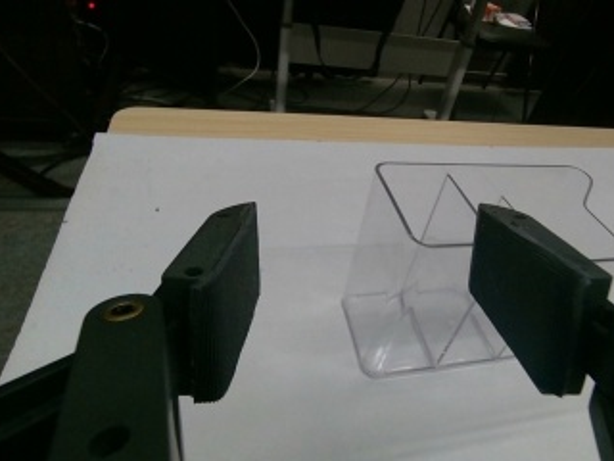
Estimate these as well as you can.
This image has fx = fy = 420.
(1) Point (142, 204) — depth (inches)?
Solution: 12.5
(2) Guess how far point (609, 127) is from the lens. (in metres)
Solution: 1.118
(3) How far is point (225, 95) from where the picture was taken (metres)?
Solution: 1.680
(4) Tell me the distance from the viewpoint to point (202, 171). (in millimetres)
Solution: 356
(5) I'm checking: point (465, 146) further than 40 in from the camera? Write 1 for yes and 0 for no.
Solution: 0
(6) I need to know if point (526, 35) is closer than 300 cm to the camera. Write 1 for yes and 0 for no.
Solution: 1
